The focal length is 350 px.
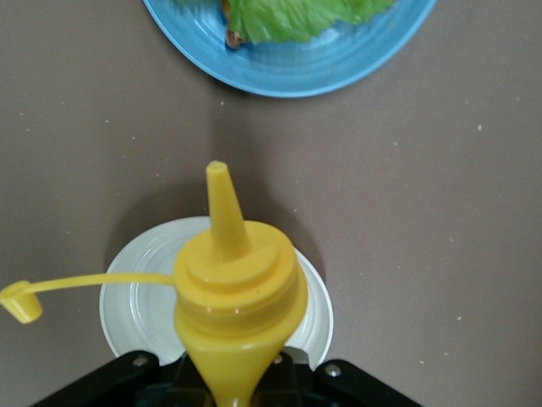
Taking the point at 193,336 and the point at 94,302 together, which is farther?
the point at 94,302

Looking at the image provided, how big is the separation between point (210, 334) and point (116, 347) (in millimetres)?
258

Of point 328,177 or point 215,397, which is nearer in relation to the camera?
point 215,397

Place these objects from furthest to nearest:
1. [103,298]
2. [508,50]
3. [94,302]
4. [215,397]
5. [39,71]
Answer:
[94,302], [103,298], [39,71], [508,50], [215,397]

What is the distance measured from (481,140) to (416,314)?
0.527 ft

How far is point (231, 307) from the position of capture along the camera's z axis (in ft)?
0.32

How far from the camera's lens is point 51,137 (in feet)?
0.93

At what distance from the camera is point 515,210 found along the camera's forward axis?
11.06 inches

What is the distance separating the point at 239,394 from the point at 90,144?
249mm

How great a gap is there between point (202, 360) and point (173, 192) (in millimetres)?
205

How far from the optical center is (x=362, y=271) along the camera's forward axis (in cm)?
30.4

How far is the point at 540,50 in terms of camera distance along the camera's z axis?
9.66 inches

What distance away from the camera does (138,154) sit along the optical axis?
28.4 cm

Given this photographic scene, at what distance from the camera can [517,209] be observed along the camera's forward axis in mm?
280

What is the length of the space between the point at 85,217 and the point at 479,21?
1.125 feet

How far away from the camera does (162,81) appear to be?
0.876ft

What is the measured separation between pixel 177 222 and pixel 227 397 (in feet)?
0.63

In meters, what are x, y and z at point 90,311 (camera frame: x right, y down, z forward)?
(-0.170, 0.102, 0.332)

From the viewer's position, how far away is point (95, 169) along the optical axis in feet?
0.95

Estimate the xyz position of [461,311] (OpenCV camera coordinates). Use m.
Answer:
(0.174, 0.098, 0.311)

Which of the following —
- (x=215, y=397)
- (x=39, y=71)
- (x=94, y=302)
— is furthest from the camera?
(x=94, y=302)

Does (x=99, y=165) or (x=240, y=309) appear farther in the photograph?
(x=99, y=165)

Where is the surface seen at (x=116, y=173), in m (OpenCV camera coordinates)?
(-0.127, -0.025, 0.290)
